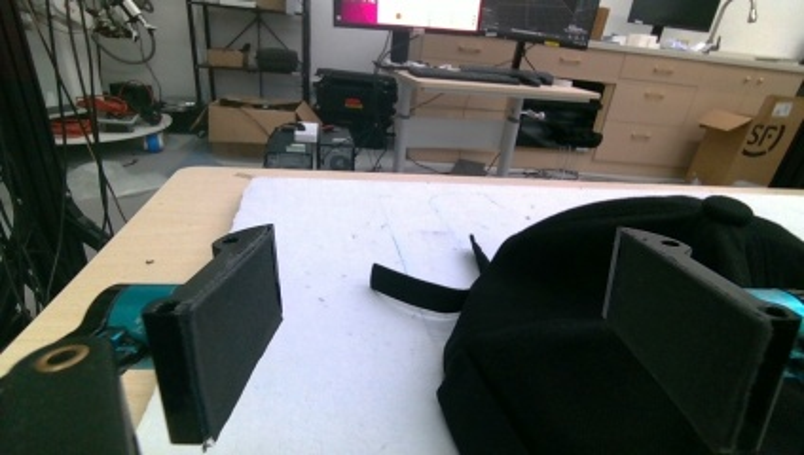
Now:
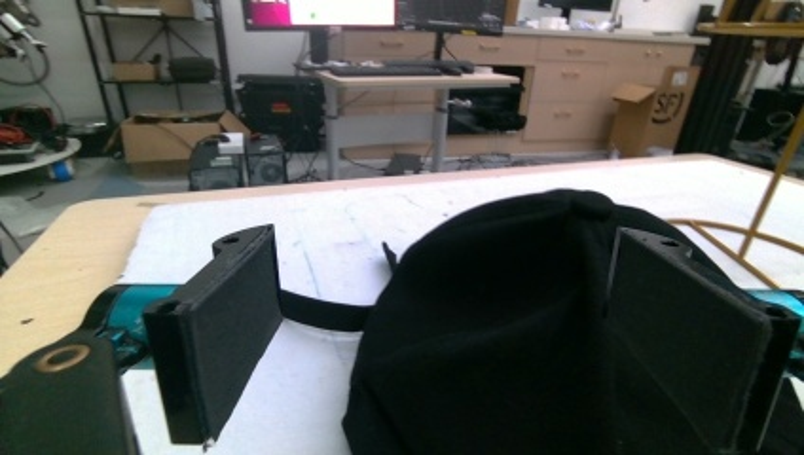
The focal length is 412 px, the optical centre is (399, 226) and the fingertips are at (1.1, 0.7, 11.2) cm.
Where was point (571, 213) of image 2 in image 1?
[704, 215]
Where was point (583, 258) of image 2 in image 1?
[717, 259]
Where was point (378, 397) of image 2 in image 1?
[484, 369]
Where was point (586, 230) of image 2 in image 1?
[722, 233]
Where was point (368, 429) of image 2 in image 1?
[473, 397]
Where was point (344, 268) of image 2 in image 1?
[430, 254]
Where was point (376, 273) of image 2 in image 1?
[461, 263]
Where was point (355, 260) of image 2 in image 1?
[440, 248]
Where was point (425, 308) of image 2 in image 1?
[526, 296]
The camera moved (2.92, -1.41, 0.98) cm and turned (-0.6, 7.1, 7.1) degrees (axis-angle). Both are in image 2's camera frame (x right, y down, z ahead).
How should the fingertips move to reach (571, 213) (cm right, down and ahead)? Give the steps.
In image 1: (704, 215)
Lens distortion: small
Without the rotation = (704, 215) rotated by (0.6, -7.1, -7.1) degrees = (628, 180)
Parallax in x = 628 - 571 = 57 px
Pixels from centre = 628 - 399 = 229 px
Depth = (focal length * move right - pixels from centre * move ahead) / parallax = (412 * 2.92 - 229 * 0.98) / 57 = (1203.04 - 224.42) / 57 = 978.62 / 57 = 17.2 cm
Right of the camera = (x - centre x) * depth / focal length = (571 - 399) * 17.2 / 412 = 7.2 cm
Down from the camera = (y - centre y) * depth / focal length = (213 - 226) * 17.2 / 412 = -0.5 cm
From the fingertips = (right, down, depth) - fingertips = (7.2, -0.5, 17.2) - (1.1, 0.7, 11.2) = (6.1, -1.2, 6.0) cm
Would closing now pinch that exact spot? no
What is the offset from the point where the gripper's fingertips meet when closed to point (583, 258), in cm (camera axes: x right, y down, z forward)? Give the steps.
In image 1: (717, 259)
Lens distortion: small
Without the rotation = (717, 259) rotated by (0.6, -7.1, -7.1) degrees = (644, 219)
Parallax in x = 644 - 583 = 61 px
Pixels from centre = 644 - 399 = 245 px
Depth = (focal length * move right - pixels from centre * move ahead) / parallax = (412 * 2.92 - 245 * 0.98) / 61 = (1203.04 - 240.1) / 61 = 962.94 / 61 = 15.8 cm
Right of the camera = (x - centre x) * depth / focal length = (583 - 399) * 15.8 / 412 = 7.1 cm
Down from the camera = (y - centre y) * depth / focal length = (258 - 226) * 15.8 / 412 = 1.2 cm
From the fingertips = (right, down, depth) - fingertips = (7.1, 1.2, 15.8) - (1.1, 0.7, 11.2) = (6.0, 0.5, 4.6) cm
Would closing now pinch that exact spot? no
